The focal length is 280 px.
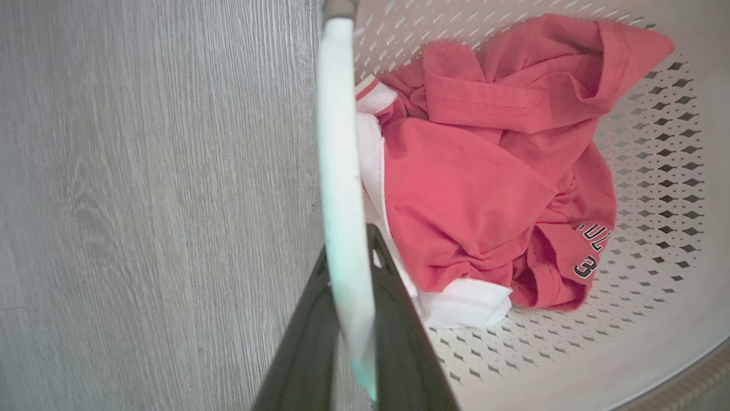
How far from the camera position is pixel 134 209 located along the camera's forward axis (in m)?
0.251

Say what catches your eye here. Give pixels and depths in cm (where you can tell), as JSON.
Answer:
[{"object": "clothes", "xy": [473, 188], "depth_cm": 18.3}, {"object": "handle", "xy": [339, 143]}]

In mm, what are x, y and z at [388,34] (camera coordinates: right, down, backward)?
(15, -96, -164)

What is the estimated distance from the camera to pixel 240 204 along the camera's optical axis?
0.273 m

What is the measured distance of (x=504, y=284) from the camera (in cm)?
20.3

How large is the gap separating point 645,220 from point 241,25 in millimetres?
403

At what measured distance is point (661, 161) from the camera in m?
0.216

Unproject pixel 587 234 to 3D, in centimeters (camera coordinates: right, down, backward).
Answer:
(19.7, 3.4, -23.6)

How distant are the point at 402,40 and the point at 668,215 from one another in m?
0.256

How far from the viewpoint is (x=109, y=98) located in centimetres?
23.9

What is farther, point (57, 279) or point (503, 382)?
point (57, 279)

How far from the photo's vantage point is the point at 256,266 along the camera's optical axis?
0.924 ft

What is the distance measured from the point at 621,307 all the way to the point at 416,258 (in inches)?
6.57

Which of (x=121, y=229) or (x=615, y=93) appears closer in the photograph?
(x=615, y=93)

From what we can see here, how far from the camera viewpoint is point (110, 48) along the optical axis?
0.236m

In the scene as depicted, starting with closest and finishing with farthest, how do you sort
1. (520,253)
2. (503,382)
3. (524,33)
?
(503,382)
(524,33)
(520,253)

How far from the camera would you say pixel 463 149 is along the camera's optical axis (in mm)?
183

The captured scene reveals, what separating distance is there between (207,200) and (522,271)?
0.286 metres
